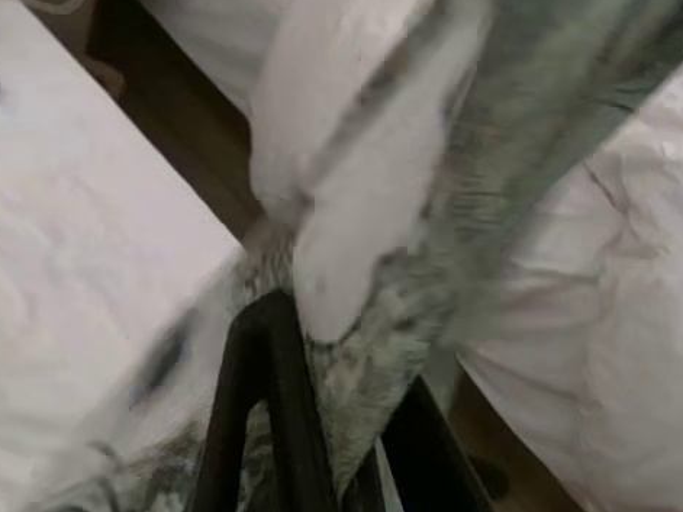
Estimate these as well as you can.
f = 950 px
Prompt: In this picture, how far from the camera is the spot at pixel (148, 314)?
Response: 34.3 in

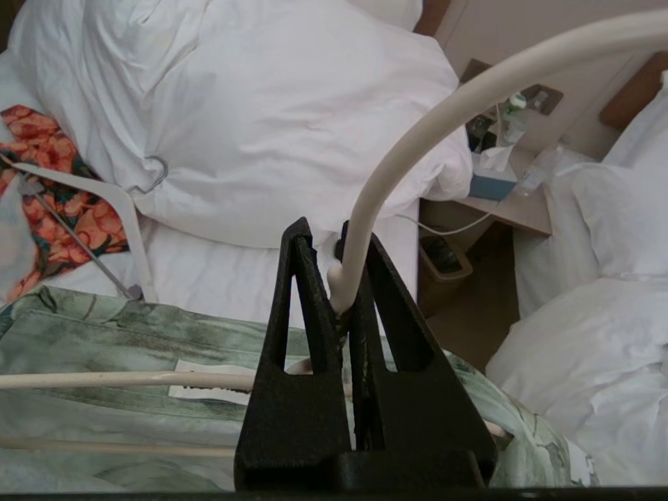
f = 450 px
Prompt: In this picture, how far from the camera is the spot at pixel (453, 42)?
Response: 59.9 in

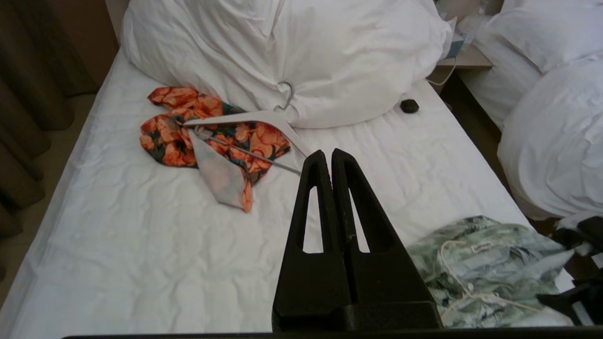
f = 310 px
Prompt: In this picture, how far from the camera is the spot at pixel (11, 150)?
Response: 49.1 in

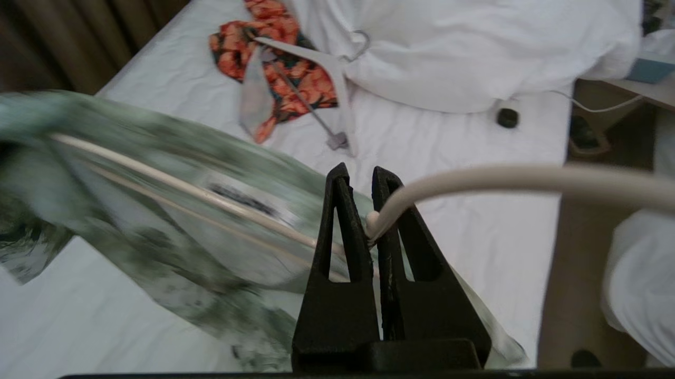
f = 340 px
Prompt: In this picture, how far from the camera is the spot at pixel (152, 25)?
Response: 60.8 in

